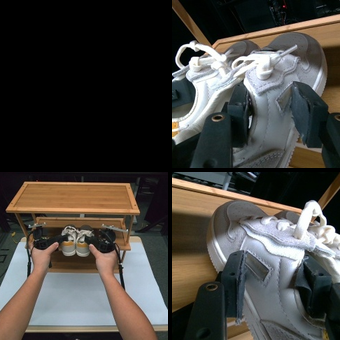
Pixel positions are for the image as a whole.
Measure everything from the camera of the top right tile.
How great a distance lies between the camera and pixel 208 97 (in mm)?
116

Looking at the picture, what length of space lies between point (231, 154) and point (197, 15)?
1517 millimetres

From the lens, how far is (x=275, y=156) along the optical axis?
0.288 ft

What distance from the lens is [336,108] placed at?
139 mm

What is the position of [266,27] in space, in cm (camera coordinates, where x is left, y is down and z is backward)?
(-11.6, -60.2, -162.1)

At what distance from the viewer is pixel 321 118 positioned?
71 millimetres

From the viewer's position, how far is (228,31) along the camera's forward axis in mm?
1488

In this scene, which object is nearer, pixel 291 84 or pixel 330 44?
pixel 291 84

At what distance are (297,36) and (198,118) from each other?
0.405 ft

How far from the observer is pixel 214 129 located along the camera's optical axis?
60 mm

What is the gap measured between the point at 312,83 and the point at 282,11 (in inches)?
74.07

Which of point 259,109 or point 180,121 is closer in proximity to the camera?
point 259,109

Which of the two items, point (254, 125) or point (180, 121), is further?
point (180, 121)

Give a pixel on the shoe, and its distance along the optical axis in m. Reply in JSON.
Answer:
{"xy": [271, 101], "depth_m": 0.091}

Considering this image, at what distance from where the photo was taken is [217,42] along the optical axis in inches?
15.82

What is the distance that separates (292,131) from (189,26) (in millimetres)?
340

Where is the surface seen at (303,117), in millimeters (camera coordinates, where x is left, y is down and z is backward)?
(-25, 17, -79)

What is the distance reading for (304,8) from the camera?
1.66 m
